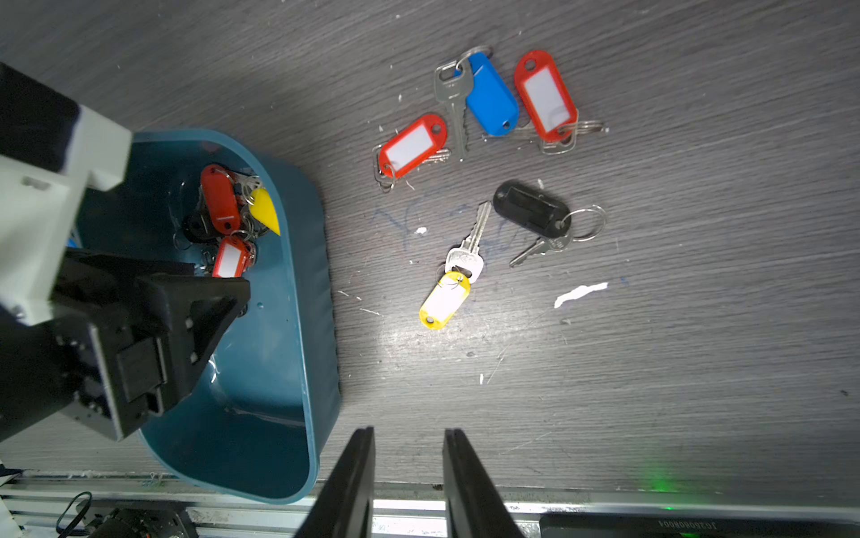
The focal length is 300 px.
> Using screen coordinates where y increases downward, is the dy needed to move a cursor from the yellow tag seen at (449,294) to the black-tagged key seen at (533,210) negative or positive?
negative
> Which side of the black-tagged key seen at (533,210) is its near side to the gripper, right or left, as the camera sees it?
left
> Reading the picture downward from its upper edge, which comes last, the yellow tag seen at (449,294) or the black-tagged key seen at (533,210)?
the yellow tag
